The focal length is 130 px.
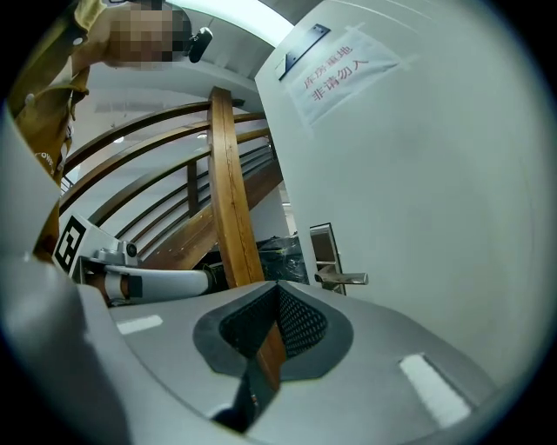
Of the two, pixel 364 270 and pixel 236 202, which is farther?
pixel 236 202

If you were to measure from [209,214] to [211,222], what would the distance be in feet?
0.154

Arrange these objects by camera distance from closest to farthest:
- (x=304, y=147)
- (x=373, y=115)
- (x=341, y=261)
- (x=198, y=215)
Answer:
(x=373, y=115) → (x=341, y=261) → (x=304, y=147) → (x=198, y=215)

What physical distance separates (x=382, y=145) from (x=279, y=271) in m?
1.117

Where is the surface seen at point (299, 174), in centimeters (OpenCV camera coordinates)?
(6.1, -13.7, 37.3)

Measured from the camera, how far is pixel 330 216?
0.314m

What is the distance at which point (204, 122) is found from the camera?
65.3 centimetres

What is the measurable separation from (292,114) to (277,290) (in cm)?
48.1

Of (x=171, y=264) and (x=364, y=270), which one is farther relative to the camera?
(x=171, y=264)

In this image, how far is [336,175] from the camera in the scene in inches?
11.30

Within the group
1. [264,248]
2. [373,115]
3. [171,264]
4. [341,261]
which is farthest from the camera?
[264,248]

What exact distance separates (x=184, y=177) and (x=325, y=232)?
7.597 feet

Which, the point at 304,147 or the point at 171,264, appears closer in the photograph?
the point at 304,147

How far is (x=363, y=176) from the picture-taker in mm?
239

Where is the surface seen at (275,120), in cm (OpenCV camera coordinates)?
(-1.4, -37.8, 42.4)

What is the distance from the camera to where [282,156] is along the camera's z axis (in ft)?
1.376

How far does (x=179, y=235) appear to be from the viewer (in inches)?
22.21

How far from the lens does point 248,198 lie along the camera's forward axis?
2.898 feet

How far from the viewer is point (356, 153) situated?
242 millimetres

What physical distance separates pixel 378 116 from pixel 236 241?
2.161 feet

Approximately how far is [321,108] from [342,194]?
0.798 feet

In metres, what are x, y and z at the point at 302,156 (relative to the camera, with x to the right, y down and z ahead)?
(0.068, -0.188, 0.356)

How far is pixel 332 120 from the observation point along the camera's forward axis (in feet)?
0.870
